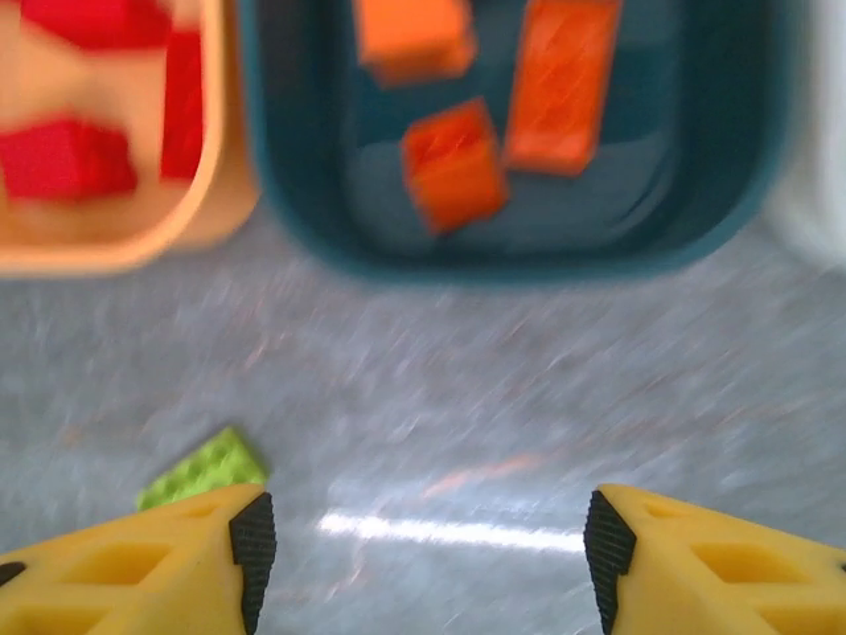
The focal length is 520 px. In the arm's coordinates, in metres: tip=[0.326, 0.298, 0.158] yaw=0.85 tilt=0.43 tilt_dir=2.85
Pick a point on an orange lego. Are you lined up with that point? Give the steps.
Orange lego: at (569, 42)
Spot straight below the gripper: (488, 371)
Error right in the image ≈ 0.032 m
Error up in the image ≈ 0.130 m
Image right, in the arm's axes = (cos(yaw), sin(yaw)) = (cos(0.85), sin(0.85)) = (0.660, 0.751)
Image up, in the arm's axes = (-sin(yaw), cos(yaw)) = (-0.751, 0.660)
Move = error right · image right + error up · image up = 0.032 · (0.660, 0.751) + 0.130 · (-0.751, 0.660) = (-0.077, 0.110) m
Target = tip + move = (0.326, 0.298) + (-0.077, 0.110) = (0.249, 0.408) m
Distance to move = √((-0.077)² + 0.110²) = 0.134 m
Lined up (within 0.02 m)? 0.134 ≥ 0.02, so no
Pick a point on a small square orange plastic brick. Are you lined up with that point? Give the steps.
Small square orange plastic brick: at (451, 158)
Spot straight below the gripper: (488, 371)
Error right in the image ≈ -0.012 m
Error up in the image ≈ 0.087 m
Image right, in the arm's axes = (cos(yaw), sin(yaw)) = (cos(0.85), sin(0.85)) = (0.660, 0.751)
Image up, in the arm's axes = (-sin(yaw), cos(yaw)) = (-0.751, 0.660)
Move = error right · image right + error up · image up = -0.012 · (0.660, 0.751) + 0.087 · (-0.751, 0.660) = (-0.073, 0.048) m
Target = tip + move = (0.326, 0.298) + (-0.073, 0.048) = (0.253, 0.346) m
Distance to move = √((-0.073)² + 0.048²) = 0.087 m
Lined up (within 0.02 m)? 0.087 ≥ 0.02, so no
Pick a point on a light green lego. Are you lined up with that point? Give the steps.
Light green lego: at (221, 463)
Spot straight below the gripper: (488, 371)
Error right in the image ≈ -0.125 m
Error up in the image ≈ -0.046 m
Image right, in the arm's axes = (cos(yaw), sin(yaw)) = (cos(0.85), sin(0.85)) = (0.660, 0.751)
Image up, in the arm's axes = (-sin(yaw), cos(yaw)) = (-0.751, 0.660)
Move = error right · image right + error up · image up = -0.125 · (0.660, 0.751) + (-0.046) · (-0.751, 0.660) = (-0.048, -0.124) m
Target = tip + move = (0.326, 0.298) + (-0.048, -0.124) = (0.278, 0.174) m
Distance to move = √((-0.048)² + (-0.124)²) = 0.133 m
Lined up (within 0.02 m)? 0.133 ≥ 0.02, so no
